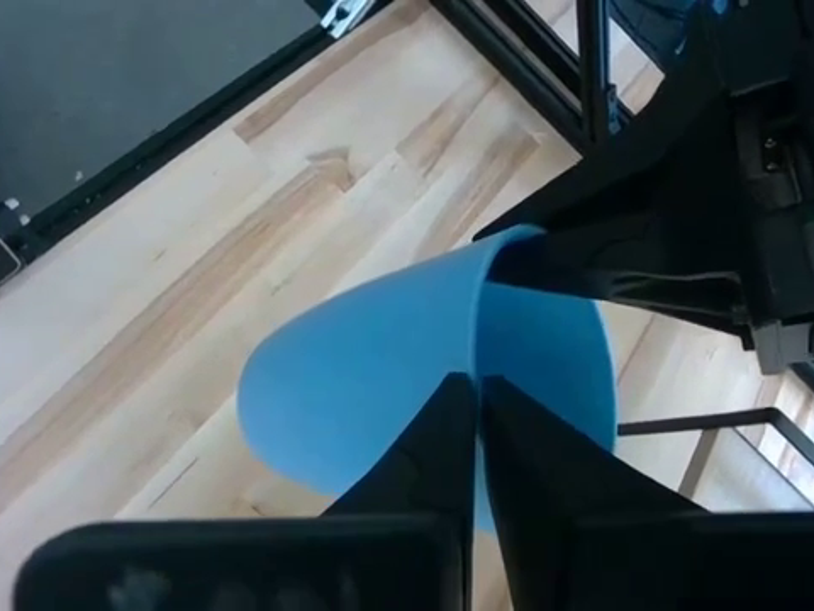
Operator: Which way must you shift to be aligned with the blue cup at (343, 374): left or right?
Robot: left
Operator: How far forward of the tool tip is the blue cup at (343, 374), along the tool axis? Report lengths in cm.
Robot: 2.7
